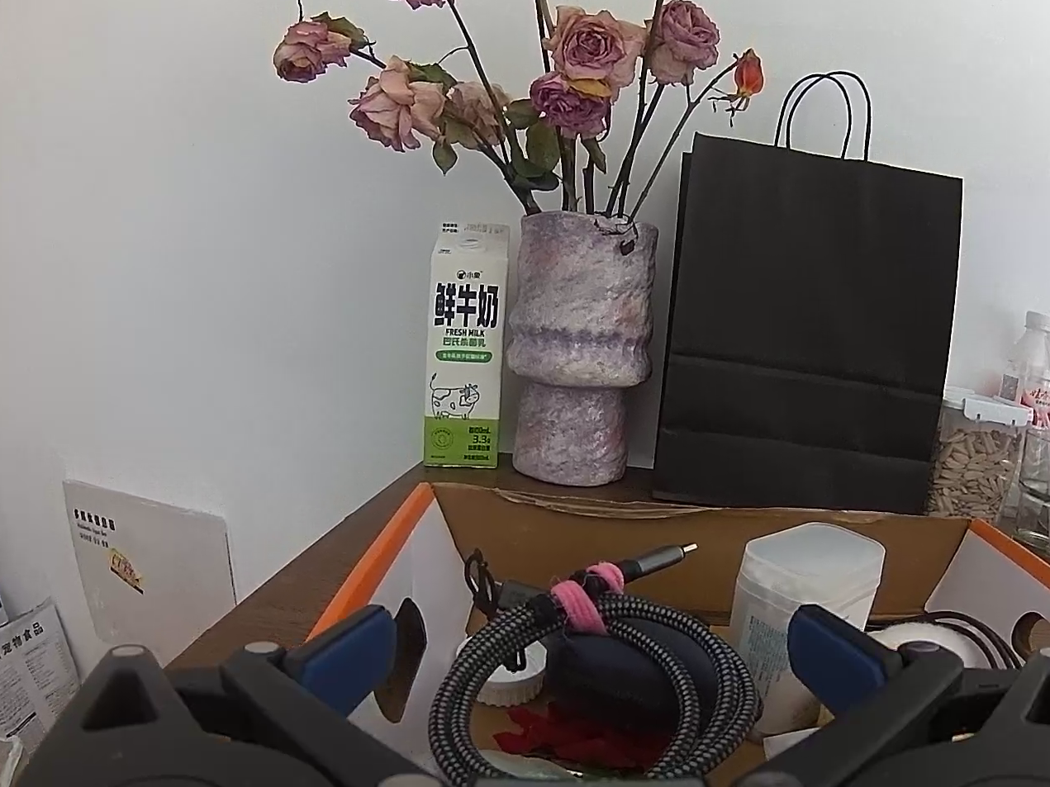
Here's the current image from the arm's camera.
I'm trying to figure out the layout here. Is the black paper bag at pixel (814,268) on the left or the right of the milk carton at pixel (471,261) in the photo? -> Right.
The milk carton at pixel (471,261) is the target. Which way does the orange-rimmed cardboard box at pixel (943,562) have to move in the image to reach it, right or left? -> Left.
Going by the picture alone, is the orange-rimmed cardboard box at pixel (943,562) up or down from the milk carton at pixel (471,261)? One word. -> Down.
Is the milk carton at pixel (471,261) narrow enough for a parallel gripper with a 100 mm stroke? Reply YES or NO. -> YES.
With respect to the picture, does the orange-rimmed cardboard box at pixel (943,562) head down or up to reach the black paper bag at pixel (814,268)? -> Up.
